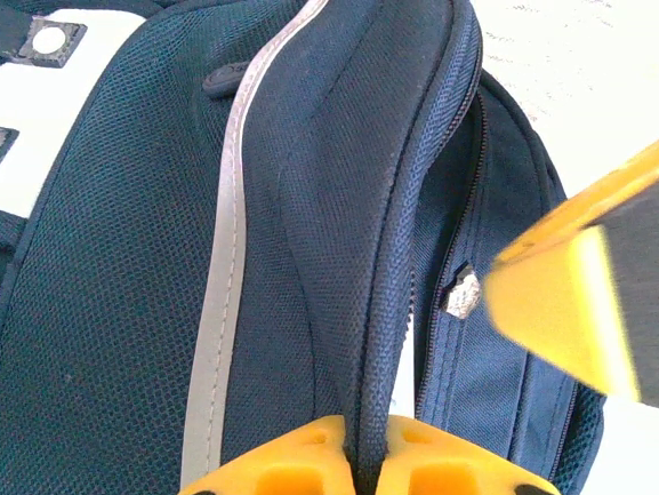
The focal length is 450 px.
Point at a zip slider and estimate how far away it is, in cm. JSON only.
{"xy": [463, 297], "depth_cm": 17.0}
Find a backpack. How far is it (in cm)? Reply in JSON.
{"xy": [222, 245], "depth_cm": 13.7}
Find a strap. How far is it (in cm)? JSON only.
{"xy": [22, 39], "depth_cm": 19.1}
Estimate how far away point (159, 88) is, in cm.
16.3
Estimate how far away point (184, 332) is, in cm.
13.5
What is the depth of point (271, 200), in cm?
12.9
